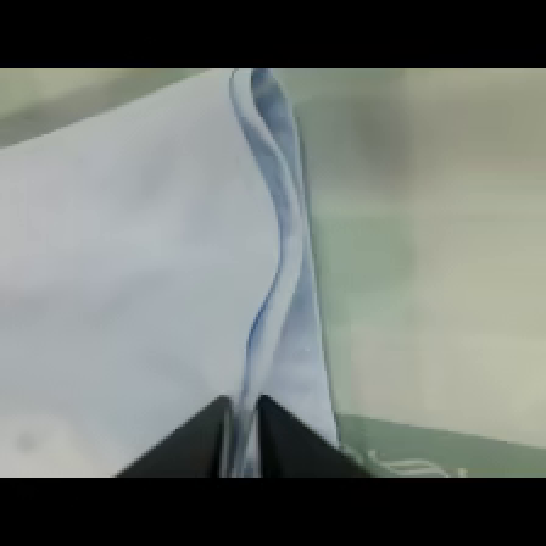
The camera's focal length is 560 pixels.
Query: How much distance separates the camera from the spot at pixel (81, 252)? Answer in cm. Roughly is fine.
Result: ~25 centimeters.
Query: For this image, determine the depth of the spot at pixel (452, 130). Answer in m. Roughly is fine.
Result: ~0.17 meters.
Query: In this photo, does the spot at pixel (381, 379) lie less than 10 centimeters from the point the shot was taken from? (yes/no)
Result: No.
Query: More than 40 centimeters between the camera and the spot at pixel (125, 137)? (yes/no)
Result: No.
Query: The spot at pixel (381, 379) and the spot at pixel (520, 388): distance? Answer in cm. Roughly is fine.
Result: ~5 centimeters.
